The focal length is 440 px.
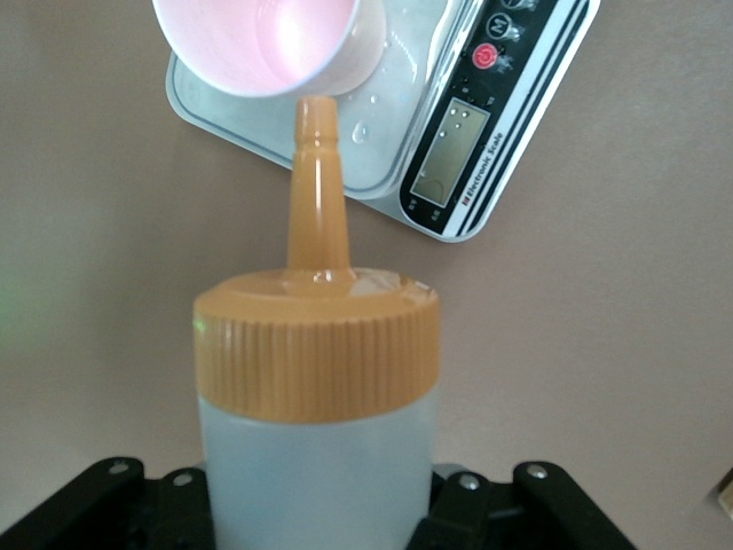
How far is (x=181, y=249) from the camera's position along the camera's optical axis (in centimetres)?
32.5

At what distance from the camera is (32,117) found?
0.328 m

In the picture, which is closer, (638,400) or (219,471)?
(219,471)

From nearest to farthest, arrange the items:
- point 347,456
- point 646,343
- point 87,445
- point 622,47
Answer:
point 347,456, point 622,47, point 646,343, point 87,445

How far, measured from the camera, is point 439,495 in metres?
0.108

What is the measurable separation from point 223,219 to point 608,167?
0.243 meters

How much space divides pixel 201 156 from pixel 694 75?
290 millimetres

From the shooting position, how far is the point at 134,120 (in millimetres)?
307

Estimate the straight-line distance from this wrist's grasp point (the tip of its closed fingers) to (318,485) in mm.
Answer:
90

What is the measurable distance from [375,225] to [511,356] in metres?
0.121

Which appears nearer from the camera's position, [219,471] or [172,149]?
[219,471]

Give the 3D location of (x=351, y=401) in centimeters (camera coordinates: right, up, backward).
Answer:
(-0.3, -2.1, -7.5)

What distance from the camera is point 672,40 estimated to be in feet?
0.715

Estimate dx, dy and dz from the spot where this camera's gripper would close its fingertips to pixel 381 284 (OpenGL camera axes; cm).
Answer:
(1.9, 5.5, -11.0)

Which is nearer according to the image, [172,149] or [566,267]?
[566,267]

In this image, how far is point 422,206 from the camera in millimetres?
251

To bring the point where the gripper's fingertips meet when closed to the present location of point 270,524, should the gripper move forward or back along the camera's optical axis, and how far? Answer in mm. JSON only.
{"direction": "back", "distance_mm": 81}

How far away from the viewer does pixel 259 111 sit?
0.802 ft

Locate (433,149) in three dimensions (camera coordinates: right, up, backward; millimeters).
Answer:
(35, 69, -241)

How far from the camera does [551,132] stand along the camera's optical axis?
24.3cm

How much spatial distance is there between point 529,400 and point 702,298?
0.376 feet

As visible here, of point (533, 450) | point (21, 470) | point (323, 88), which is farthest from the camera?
point (21, 470)

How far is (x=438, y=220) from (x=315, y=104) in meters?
0.091

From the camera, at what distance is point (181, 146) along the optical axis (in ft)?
0.994

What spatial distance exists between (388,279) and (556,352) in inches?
4.46

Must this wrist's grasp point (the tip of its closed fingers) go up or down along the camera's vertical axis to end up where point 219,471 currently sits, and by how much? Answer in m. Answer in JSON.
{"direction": "up", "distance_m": 0.023}

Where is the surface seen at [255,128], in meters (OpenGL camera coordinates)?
(-0.064, 0.083, -0.248)
